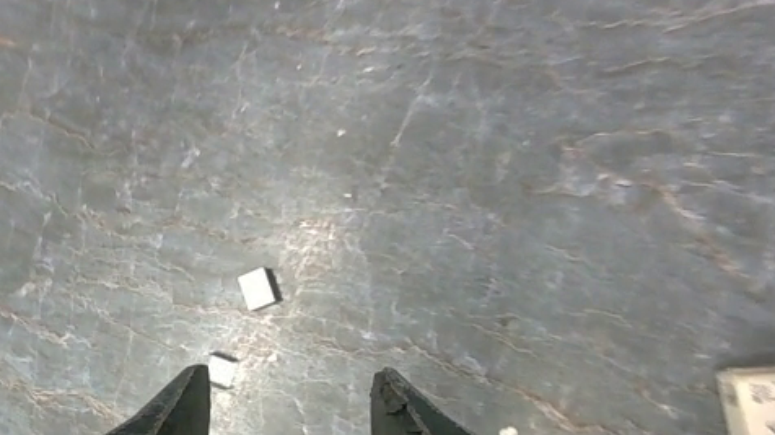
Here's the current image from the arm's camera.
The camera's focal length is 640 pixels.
By how much, and which way, is the small white box at (x=258, y=284) off to the side of the gripper?
From here, 1.3 centimetres to the left.

Need depth of the small white box at (x=258, y=284) from the camera.
Its depth is about 26.5 centimetres.

